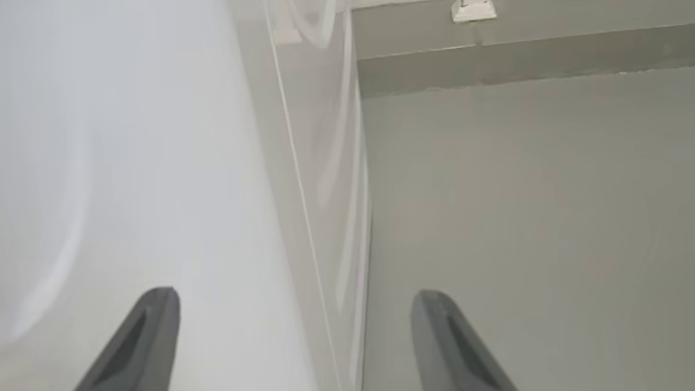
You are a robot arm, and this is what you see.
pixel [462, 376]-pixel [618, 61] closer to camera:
pixel [462, 376]
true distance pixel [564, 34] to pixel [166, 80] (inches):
36.2
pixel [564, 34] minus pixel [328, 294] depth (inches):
25.2
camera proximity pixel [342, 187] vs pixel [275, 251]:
pixel [275, 251]
